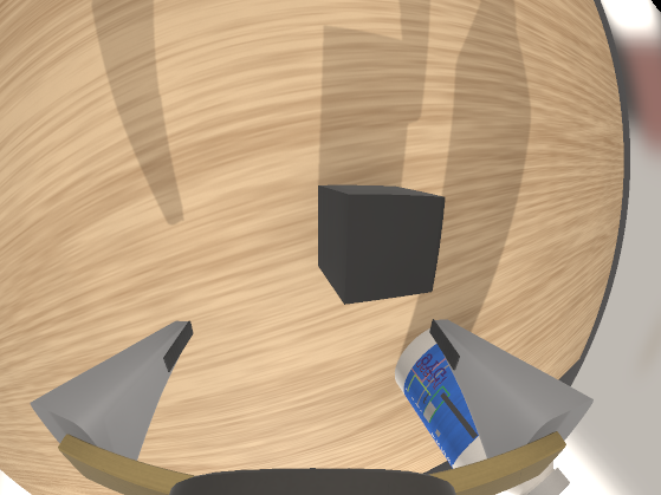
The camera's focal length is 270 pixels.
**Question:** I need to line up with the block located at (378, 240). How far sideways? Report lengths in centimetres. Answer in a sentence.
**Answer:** The lateral shift required before the jaws line up with the block located at (378, 240) is 2.4 cm right.

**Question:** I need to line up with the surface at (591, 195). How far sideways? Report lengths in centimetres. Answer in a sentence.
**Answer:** The lateral shift required before the jaws line up with the surface at (591, 195) is 31.0 cm right.

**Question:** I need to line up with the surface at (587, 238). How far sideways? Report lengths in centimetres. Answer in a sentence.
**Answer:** The lateral shift required before the jaws line up with the surface at (587, 238) is 32.0 cm right.

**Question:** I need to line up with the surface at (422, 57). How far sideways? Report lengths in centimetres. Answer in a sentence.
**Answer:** The lateral shift required before the jaws line up with the surface at (422, 57) is 5.9 cm right.

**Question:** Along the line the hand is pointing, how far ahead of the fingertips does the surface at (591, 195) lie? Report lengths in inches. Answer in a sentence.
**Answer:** The remaining forward travel before the fingers are even with the surface at (591, 195) is 4.1 in.

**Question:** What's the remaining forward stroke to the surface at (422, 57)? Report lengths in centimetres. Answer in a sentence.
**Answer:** Ignoring sideways offset, the surface at (422, 57) is ahead of the fingertips along the gripper's pointing direction by 4.7 cm.

